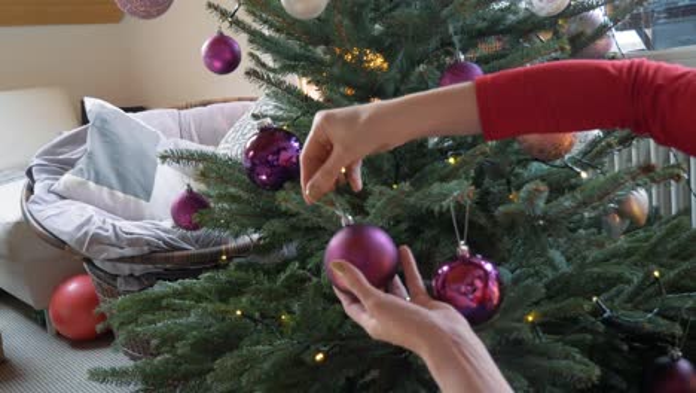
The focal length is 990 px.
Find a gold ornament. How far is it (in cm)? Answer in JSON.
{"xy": [548, 145], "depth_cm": 142.9}
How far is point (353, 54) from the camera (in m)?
1.468
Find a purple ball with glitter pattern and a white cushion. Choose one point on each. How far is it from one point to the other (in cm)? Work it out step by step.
Purple ball with glitter pattern: pixel (470, 288), depth ~ 117.2 cm
White cushion: pixel (122, 167), depth ~ 269.8 cm
Difference in the image plane ~ 78.1 cm
Depth difference = 269.8 - 117.2 = 152.6 cm
Straight-line distance = sqrt(difference in the image plane**2 + depth difference**2) = sqrt(78.1**2 + 152.6**2) = 171.4 cm
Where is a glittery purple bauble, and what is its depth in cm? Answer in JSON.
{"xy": [363, 253], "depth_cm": 112.4}
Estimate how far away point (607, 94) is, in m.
1.144
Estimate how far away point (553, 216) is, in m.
1.354
